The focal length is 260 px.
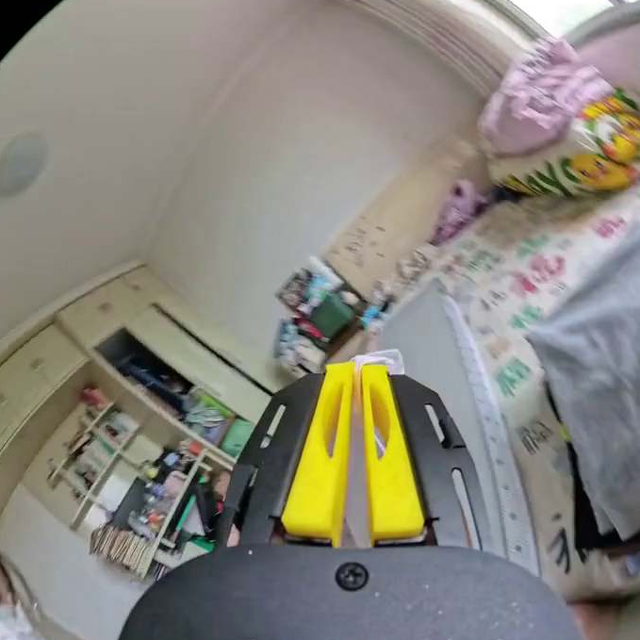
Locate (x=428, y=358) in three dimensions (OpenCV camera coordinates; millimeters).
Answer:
(472, 159, 1083)

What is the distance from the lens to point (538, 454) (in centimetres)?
38.8

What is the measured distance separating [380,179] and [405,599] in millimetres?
2788

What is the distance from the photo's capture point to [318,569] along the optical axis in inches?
1.43

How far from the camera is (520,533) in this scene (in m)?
0.296

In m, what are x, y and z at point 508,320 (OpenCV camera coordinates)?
(0.670, -0.022, 0.802)

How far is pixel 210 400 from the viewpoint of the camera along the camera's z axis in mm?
2841

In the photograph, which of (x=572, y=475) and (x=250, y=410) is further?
(x=250, y=410)

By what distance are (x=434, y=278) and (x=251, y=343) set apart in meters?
2.511

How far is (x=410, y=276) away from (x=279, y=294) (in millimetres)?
1585

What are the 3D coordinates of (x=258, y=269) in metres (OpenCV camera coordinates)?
(-0.705, -0.594, 3.035)

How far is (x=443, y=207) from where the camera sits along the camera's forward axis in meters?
2.170

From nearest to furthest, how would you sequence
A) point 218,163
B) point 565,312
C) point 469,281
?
point 565,312 < point 469,281 < point 218,163

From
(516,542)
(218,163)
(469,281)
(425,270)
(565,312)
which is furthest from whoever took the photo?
(218,163)

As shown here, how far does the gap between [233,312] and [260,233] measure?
1065 millimetres

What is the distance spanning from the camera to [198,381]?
285.9 cm

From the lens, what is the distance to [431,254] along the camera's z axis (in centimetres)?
204.0

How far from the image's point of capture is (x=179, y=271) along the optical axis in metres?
3.249

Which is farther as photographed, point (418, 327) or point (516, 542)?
point (418, 327)

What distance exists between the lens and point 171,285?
3359mm

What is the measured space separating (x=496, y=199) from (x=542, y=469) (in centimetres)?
213.6

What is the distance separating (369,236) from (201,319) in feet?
7.701
